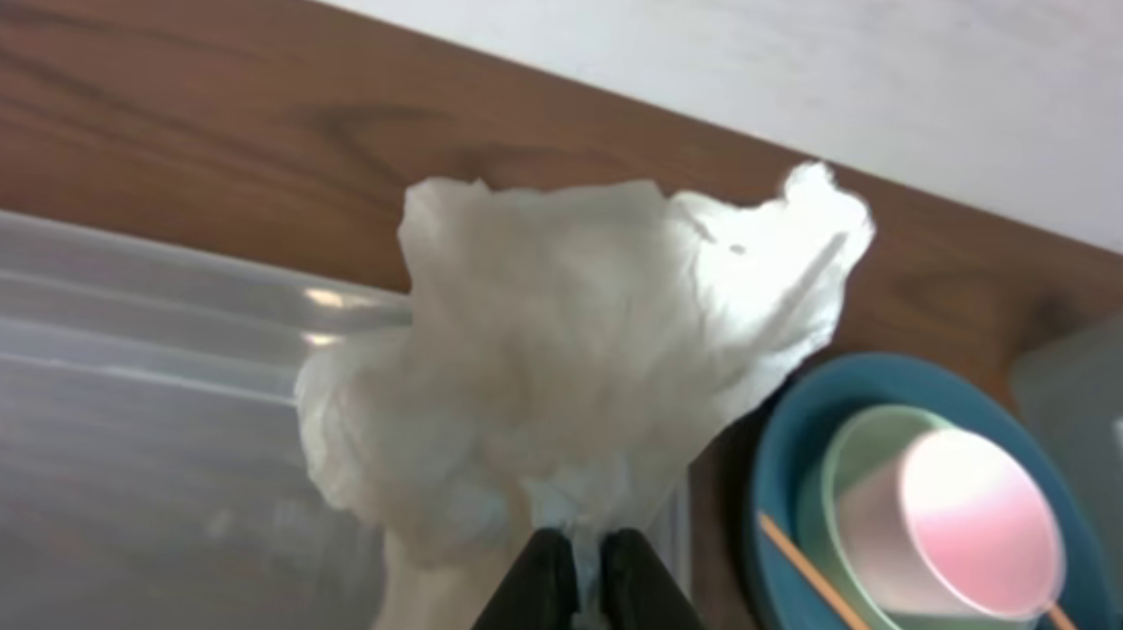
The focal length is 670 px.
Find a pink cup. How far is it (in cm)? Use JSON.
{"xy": [949, 532], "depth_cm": 27.5}
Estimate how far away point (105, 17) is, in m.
0.372
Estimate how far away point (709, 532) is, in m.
0.335
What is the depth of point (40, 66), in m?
0.346
